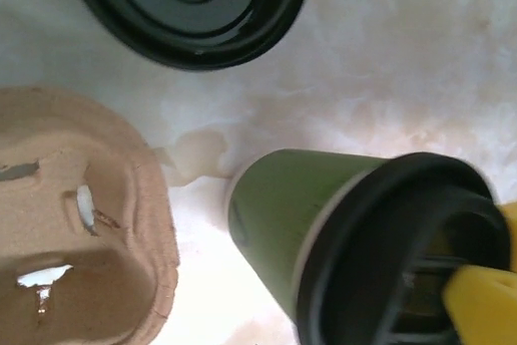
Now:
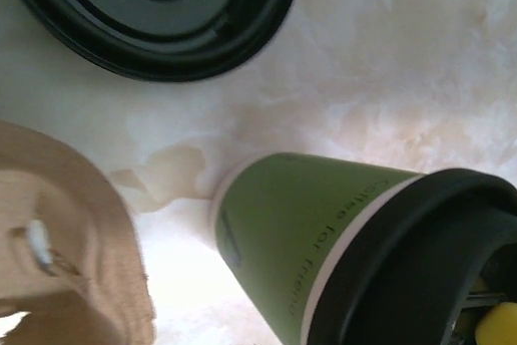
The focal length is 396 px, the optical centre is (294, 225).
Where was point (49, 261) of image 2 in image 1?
[92, 222]
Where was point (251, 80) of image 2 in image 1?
[269, 75]
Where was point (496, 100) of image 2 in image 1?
[502, 102]
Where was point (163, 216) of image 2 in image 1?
[188, 190]
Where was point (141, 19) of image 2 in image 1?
[177, 18]
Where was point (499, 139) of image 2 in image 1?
[506, 140]
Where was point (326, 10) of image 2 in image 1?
[336, 15]
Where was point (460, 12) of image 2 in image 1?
[464, 18]
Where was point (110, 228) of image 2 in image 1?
[147, 183]
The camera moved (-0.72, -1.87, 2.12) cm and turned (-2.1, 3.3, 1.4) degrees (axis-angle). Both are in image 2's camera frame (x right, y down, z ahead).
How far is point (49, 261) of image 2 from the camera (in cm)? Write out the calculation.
In image 1: (92, 222)
Lens distortion: small
Without the rotation = (92, 222) rotated by (2.1, -3.3, -1.4) degrees = (62, 213)
Disparity in y = 213 - 261 = -48 px
Pixels from centre = 213 - 225 = -12 px
Depth = (focal length × move down - pixels from centre × move ahead) / disparity = (396 × (-1.87) - (-12) × 2.12) / (-48) = (-740.52 - (-25.44)) / (-48) = -715.08 / (-48) = 14.9 cm
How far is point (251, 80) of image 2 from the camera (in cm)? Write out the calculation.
In image 1: (269, 75)
Lens distortion: small
Without the rotation = (269, 75) rotated by (2.1, -3.3, -1.4) degrees = (242, 58)
Disparity in y = 58 - 80 = -22 px
Pixels from centre = 58 - 225 = -167 px
Depth = (focal length × move down - pixels from centre × move ahead) / disparity = (396 × (-1.87) - (-167) × 2.12) / (-22) = (-740.52 - (-354.04)) / (-22) = -386.48 / (-22) = 17.6 cm
